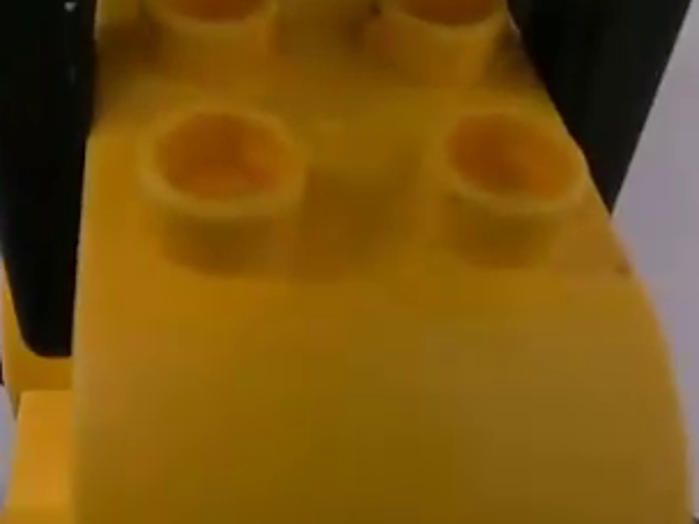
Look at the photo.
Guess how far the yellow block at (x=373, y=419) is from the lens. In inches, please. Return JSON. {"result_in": 1.9}
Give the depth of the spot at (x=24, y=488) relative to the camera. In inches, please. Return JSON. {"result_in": 3.3}
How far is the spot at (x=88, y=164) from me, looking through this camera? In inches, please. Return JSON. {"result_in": 2.2}
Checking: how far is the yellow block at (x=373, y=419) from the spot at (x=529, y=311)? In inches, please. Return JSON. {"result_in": 0.4}
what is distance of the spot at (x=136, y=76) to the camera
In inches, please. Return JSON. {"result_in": 2.4}
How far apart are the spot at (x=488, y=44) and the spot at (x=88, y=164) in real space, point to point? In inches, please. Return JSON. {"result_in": 1.2}
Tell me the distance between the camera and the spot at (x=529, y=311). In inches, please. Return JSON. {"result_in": 2.0}
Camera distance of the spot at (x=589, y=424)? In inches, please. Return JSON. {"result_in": 1.9}
